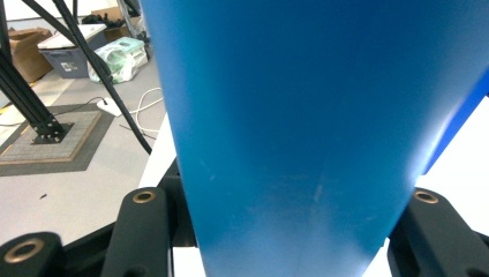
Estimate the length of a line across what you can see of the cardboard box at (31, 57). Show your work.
Real size ≈ 45.8 cm
Edge pixels: (29, 28), (33, 80)
Size in pixels = √((33 - 29)² + (80 - 28)²) = 52 px
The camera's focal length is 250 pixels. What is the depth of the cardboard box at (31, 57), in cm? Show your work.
Distance = focal length × real size / size in pixels = 250 × 45.8 / 52 = 220.2 cm
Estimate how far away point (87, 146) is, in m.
1.48
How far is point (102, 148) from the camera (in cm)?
145.6
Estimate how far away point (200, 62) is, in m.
0.04
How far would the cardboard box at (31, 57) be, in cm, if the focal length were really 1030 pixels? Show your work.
Distance = focal length × real size / size in pixels = 1030 × 45.8 / 52 = 907.2 cm
